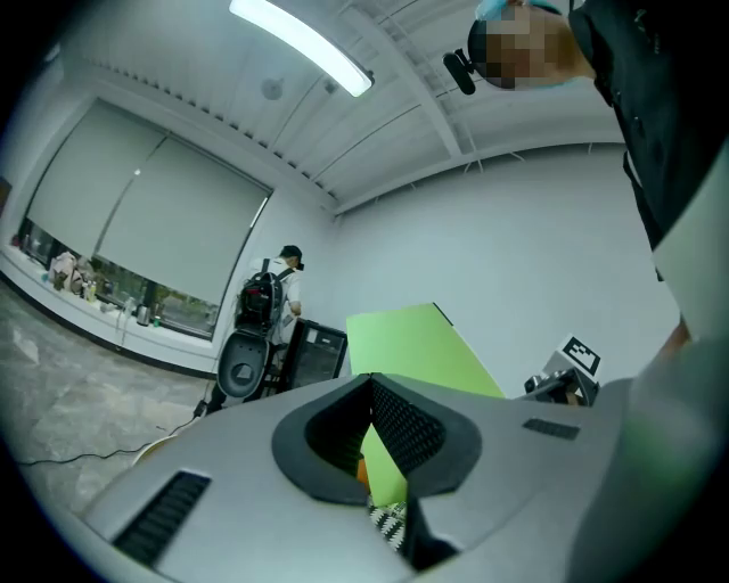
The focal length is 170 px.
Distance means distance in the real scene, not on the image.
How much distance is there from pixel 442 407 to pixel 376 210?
2.274 meters

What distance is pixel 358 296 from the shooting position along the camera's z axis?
5.693 feet

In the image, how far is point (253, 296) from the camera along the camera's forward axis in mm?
1067

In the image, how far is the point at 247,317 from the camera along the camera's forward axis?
1.086 meters

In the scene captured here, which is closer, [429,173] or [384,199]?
[429,173]

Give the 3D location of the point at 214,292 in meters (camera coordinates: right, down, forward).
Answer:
(-1.793, 0.024, 1.631)

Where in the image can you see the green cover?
(416, 342)

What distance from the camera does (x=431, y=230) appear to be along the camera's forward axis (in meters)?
1.403

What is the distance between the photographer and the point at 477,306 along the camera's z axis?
0.963 m

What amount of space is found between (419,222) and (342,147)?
4.016 feet

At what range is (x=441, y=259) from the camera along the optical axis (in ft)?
4.105

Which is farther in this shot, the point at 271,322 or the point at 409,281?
the point at 409,281

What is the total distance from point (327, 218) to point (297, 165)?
87.6cm

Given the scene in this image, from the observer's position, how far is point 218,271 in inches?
65.06

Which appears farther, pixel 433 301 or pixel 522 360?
pixel 433 301

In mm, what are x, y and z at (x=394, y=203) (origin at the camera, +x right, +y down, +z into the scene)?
(318, -1017, 1873)

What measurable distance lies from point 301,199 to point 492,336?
2.666 meters

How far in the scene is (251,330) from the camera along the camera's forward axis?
1.056 metres
